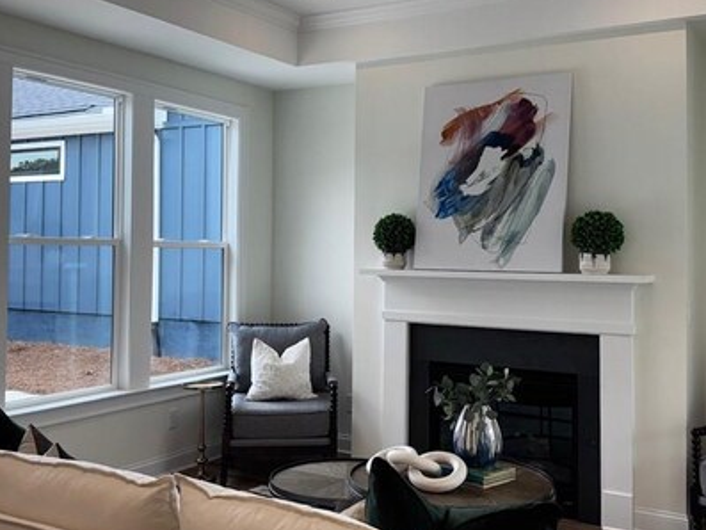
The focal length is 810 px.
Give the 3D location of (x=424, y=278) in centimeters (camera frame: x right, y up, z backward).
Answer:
(42, -8, -474)

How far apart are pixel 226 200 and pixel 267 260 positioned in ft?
1.85

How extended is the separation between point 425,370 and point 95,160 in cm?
235

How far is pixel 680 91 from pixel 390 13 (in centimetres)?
172

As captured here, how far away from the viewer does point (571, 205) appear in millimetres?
4412

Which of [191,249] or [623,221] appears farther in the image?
[191,249]

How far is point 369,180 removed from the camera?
5.07 m

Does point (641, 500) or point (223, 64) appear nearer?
point (641, 500)

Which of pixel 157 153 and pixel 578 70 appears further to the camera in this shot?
pixel 157 153

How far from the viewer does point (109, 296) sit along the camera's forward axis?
4.95m

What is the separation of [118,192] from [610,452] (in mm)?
3237

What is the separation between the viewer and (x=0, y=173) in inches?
164

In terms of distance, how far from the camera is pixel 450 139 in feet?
15.5

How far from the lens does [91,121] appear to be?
486cm

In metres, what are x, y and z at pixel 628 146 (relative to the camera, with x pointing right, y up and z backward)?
(1.45, 0.62, -4.28)

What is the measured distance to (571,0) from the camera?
14.2 feet

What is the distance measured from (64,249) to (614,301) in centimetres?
307

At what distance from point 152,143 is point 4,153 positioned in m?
1.06

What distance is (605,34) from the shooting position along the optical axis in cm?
433

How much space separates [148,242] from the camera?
5094mm

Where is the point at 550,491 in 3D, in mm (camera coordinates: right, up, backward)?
(785, -902, -3183)
